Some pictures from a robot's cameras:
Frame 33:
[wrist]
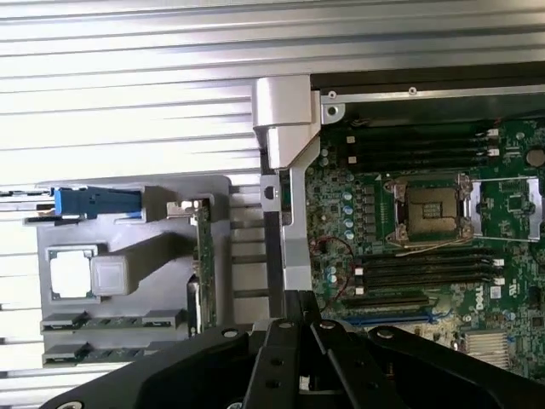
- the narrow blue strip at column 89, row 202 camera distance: 10 inches
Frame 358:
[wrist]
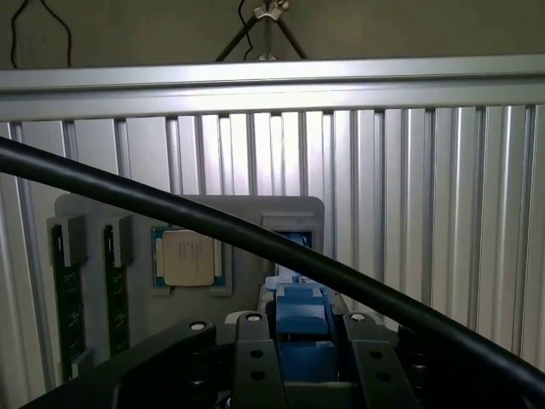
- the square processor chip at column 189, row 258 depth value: 10 inches
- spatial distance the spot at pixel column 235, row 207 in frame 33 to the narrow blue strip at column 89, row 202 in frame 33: 6 inches
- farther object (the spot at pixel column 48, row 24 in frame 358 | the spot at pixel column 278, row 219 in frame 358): The spot at pixel column 48, row 24 in frame 358
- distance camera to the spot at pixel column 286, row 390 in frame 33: 3 inches
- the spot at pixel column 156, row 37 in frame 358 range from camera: 41 inches
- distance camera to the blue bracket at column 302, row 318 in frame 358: 4 inches
